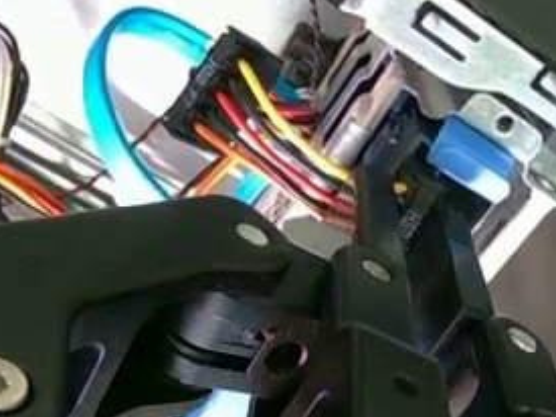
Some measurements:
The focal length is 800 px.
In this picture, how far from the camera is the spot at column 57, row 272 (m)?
0.090 meters
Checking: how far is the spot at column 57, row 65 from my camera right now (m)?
0.319 meters
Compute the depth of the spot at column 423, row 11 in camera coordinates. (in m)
0.134 meters
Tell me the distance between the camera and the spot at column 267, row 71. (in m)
0.164 meters
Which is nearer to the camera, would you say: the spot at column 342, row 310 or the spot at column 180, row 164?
the spot at column 342, row 310
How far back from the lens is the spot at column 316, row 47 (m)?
0.273 meters
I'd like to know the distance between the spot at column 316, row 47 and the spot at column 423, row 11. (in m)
0.141 meters
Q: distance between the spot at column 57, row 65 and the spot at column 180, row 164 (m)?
0.059 meters
